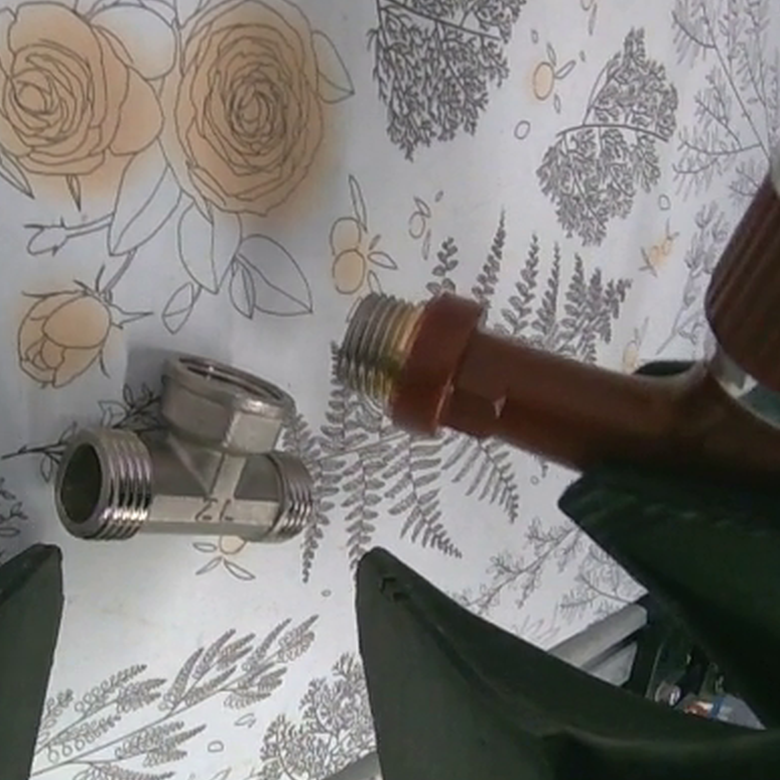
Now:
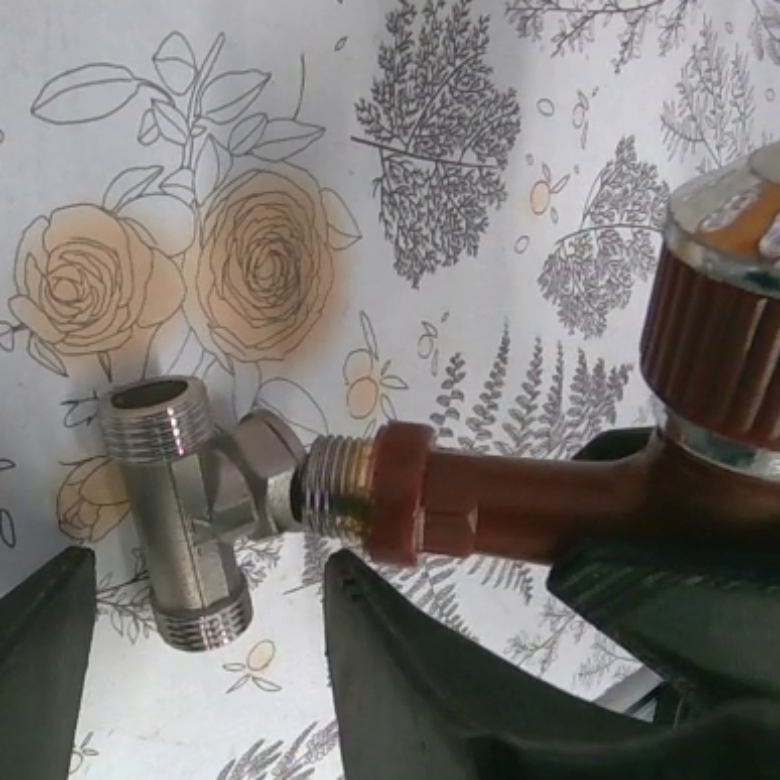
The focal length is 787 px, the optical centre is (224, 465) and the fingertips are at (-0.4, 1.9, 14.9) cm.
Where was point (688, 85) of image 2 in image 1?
out of view
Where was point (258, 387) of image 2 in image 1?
[239, 242]
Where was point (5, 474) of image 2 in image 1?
out of view
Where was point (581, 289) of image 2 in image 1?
[581, 189]
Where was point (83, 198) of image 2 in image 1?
out of view
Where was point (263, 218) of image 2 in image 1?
[248, 53]
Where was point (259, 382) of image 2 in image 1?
[239, 236]
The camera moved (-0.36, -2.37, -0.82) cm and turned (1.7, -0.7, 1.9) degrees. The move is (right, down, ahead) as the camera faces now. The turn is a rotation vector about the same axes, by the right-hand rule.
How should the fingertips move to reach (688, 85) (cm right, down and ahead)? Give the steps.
In image 1: out of view, so can't triangulate
Depth by eye ≈ 24.6 cm
Right of the camera ≈ 14.8 cm
Down from the camera ≈ -12.1 cm
From the fingertips = (right, down, depth) - fingertips = (14.8, -12.1, 24.6) - (-0.4, 1.9, 14.9) = (15.2, -14.0, 9.7) cm
Between the fingers? no
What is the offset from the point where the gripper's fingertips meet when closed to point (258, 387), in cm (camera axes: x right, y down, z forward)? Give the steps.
In image 1: (239, 242)
Lens distortion: small
Without the rotation = (239, 242) rotated by (-1.7, 0.7, -1.9) degrees = (242, 266)
Shift in y = 266 - 387 = -121 px
Pixels from centre = 266 - 465 = -199 px
Depth = (focal length · move down - pixels from centre · move ahead) / shift = (787 · (-2.37) - (-199) · (-0.82)) / (-121) = (-1865.19 - 163.18) / (-121) = -2028.37 / (-121) = 16.8 cm
Right of the camera = (x - centre x) · depth / focal length = (258 - 224) · 16.8 / 787 = 0.7 cm
Down from the camera = (y - centre y) · depth / focal length = (387 - 465) · 16.8 / 787 = -1.7 cm
From the fingertips = (right, down, depth) - fingertips = (0.7, -1.7, 16.8) - (-0.4, 1.9, 14.9) = (1.1, -3.6, 1.9) cm
Between the fingers? no
